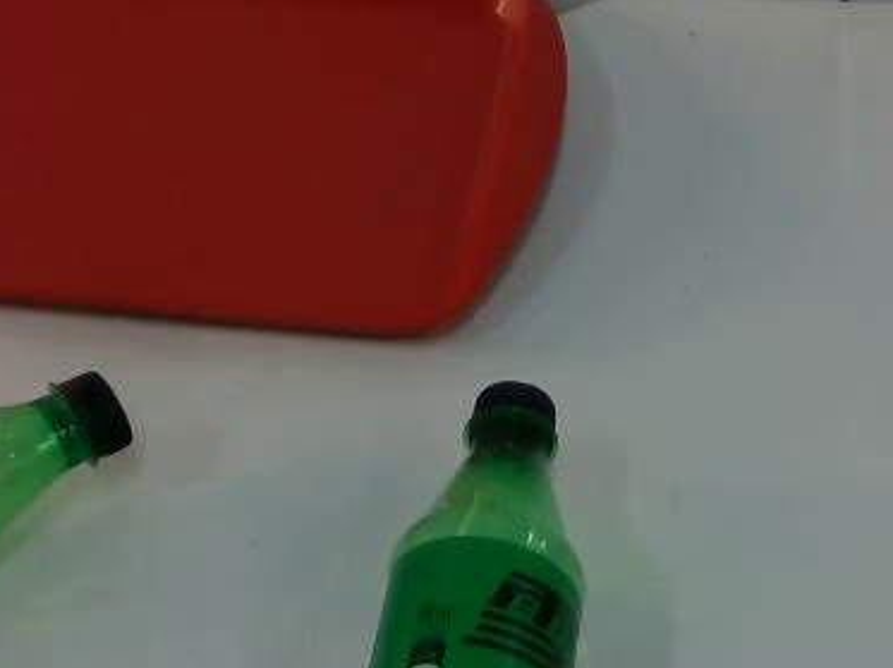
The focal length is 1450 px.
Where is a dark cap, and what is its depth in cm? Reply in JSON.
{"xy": [89, 398], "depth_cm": 49.3}
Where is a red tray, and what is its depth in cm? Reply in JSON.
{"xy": [221, 137], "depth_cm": 65.2}
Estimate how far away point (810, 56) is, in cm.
69.6
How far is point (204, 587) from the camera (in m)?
0.493
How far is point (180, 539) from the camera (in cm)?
50.6
